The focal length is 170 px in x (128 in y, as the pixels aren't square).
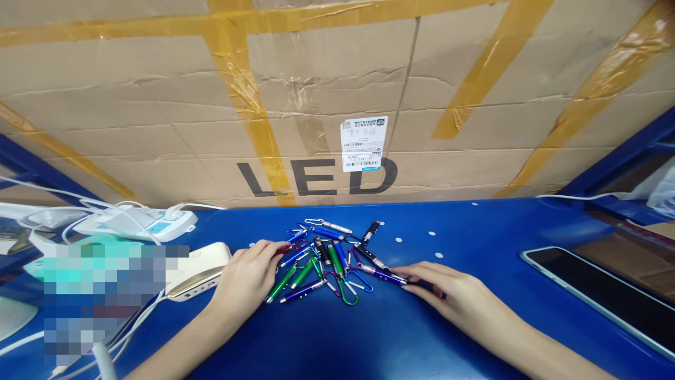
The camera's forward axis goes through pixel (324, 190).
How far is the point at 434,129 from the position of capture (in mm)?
274

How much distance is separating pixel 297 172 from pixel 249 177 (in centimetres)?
10.9

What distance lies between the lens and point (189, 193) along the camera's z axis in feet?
1.33

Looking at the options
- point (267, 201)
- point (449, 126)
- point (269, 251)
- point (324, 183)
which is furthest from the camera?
point (267, 201)

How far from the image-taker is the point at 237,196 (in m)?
0.41

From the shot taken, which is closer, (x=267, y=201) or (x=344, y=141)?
(x=344, y=141)

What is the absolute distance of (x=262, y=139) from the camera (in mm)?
298

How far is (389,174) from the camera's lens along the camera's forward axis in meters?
0.35

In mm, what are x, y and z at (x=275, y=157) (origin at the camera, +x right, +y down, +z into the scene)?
(-97, -88, 329)

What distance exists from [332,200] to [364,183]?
0.315ft

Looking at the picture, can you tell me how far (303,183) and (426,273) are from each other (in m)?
0.29

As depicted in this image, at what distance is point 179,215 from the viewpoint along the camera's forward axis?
375 millimetres

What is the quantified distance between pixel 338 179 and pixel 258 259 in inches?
9.59

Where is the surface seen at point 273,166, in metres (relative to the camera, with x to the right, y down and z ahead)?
(-0.105, -0.066, 0.345)

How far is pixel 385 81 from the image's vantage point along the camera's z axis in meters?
0.22

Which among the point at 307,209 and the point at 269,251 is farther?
the point at 307,209

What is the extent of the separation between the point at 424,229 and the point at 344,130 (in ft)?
1.14

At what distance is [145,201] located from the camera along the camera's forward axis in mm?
424

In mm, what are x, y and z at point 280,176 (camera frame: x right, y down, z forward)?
(-95, -40, 365)

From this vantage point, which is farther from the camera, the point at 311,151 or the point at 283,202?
the point at 283,202

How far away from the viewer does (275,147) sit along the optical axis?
1.022 ft

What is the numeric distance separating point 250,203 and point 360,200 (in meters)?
0.28

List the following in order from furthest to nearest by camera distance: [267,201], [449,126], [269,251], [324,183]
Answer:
1. [267,201]
2. [324,183]
3. [449,126]
4. [269,251]
